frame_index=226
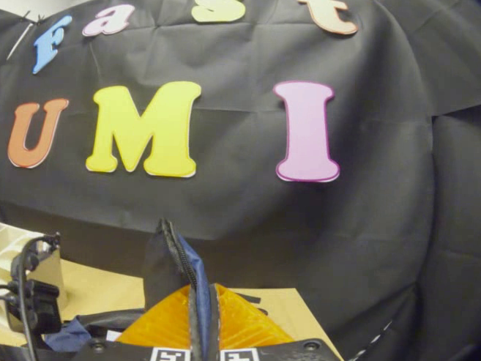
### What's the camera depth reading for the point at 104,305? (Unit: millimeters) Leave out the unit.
438

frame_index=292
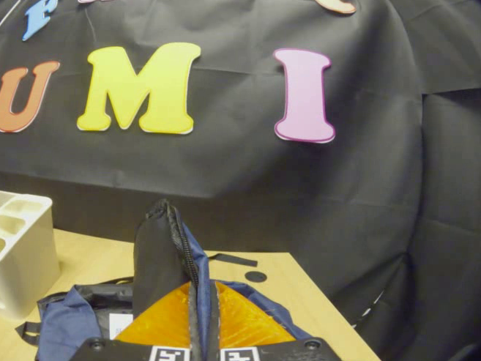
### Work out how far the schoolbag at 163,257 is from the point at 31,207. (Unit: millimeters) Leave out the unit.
385

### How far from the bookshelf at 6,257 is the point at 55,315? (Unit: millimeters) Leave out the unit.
129

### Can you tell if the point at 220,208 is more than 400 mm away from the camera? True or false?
True

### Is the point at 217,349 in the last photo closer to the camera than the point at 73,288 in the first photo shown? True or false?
True

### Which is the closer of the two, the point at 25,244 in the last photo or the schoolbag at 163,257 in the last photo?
schoolbag at 163,257 in the last photo

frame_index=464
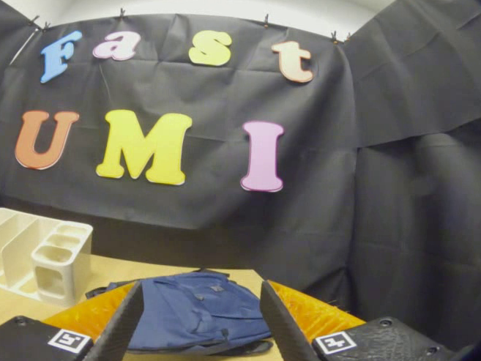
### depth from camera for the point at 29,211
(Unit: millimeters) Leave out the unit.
693

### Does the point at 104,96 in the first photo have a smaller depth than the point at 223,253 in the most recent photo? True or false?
True

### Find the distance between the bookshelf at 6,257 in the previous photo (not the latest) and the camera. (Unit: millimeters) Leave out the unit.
186

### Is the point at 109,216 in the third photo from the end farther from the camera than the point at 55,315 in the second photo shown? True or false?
True

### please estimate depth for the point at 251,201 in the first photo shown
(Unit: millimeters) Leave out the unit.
589

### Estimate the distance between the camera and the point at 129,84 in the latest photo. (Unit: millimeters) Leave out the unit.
847

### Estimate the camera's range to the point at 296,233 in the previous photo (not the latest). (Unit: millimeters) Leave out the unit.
661

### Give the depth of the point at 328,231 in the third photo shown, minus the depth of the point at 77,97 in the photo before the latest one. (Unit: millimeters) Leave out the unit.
356

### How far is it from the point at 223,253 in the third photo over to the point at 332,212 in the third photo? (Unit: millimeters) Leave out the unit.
473

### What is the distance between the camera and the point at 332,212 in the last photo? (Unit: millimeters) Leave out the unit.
915

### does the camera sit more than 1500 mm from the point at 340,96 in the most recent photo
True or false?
False

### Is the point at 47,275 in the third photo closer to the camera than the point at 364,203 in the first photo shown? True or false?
True

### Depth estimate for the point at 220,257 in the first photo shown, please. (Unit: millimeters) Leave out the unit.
605

